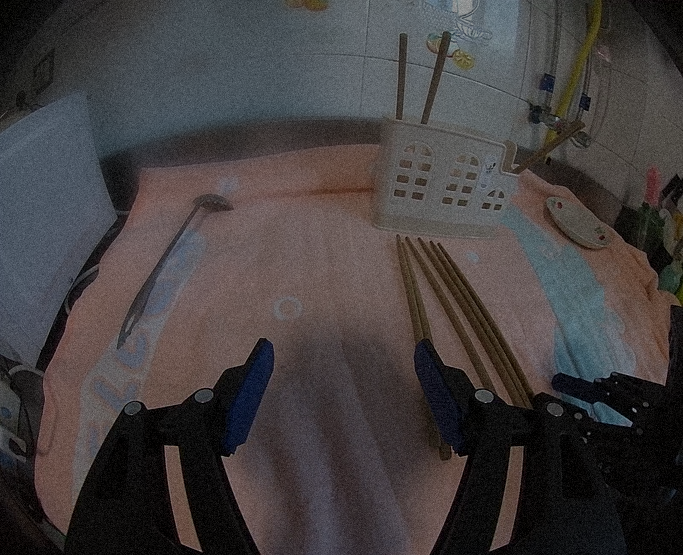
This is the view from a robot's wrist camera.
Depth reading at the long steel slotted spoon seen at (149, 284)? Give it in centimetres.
22.1

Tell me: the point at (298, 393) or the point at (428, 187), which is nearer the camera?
point at (298, 393)

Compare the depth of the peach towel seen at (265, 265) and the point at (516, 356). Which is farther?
peach towel seen at (265, 265)

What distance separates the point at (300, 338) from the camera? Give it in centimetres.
20.8

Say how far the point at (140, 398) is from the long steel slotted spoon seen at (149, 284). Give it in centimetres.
12.4

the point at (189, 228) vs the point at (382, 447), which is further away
point at (189, 228)

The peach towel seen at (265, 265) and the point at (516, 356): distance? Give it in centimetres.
26.8

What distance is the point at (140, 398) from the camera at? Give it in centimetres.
14.6

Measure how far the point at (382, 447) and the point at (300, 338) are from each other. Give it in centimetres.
10.7

